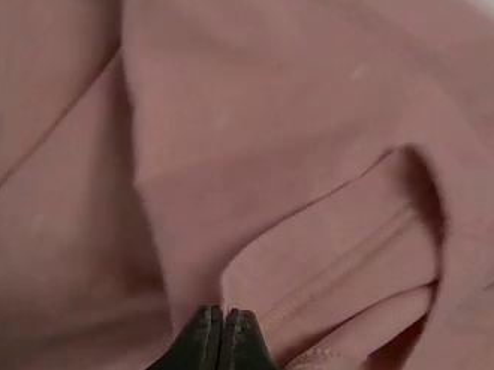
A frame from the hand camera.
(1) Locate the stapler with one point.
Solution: not in frame
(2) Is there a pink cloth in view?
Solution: yes
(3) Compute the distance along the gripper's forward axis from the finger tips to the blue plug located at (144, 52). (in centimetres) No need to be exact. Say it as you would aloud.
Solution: blue plug not visible
